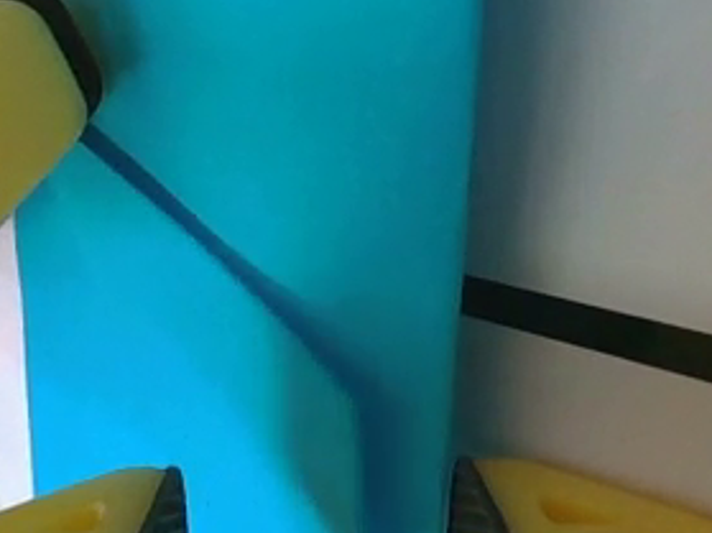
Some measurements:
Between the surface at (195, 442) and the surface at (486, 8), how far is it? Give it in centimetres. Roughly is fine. 8 centimetres.
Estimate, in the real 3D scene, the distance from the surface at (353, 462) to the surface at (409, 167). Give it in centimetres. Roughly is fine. 4 centimetres.
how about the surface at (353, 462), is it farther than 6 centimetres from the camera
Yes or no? Yes.
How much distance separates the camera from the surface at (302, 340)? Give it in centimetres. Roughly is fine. 11 centimetres.
